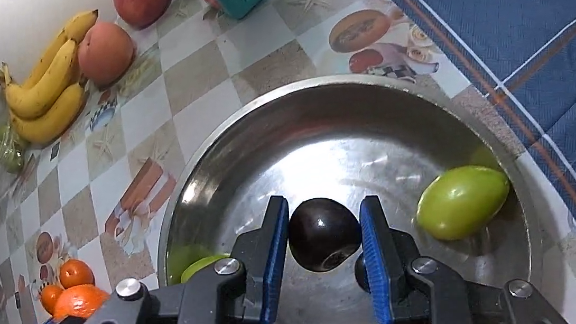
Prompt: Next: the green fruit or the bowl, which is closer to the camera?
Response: The green fruit

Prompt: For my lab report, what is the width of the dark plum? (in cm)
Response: About 2.8 cm

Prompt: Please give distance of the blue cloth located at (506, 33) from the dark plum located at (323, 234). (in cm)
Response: About 21.3 cm

